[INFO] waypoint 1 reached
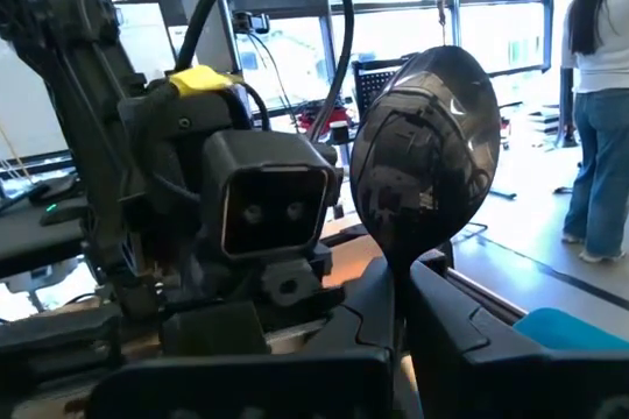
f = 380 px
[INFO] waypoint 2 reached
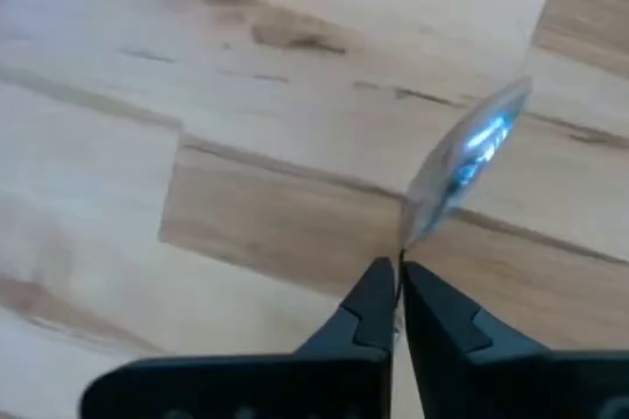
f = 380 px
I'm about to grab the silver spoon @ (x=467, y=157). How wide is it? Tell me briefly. roughly 0.016 metres
